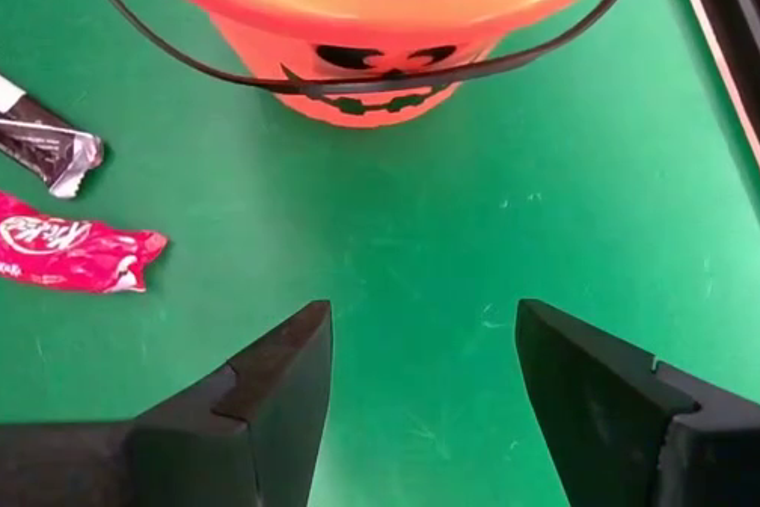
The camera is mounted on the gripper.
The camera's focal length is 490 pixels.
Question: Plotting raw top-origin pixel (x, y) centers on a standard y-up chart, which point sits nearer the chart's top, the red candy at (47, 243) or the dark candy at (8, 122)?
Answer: the red candy

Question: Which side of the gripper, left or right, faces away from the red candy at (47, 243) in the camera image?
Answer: right

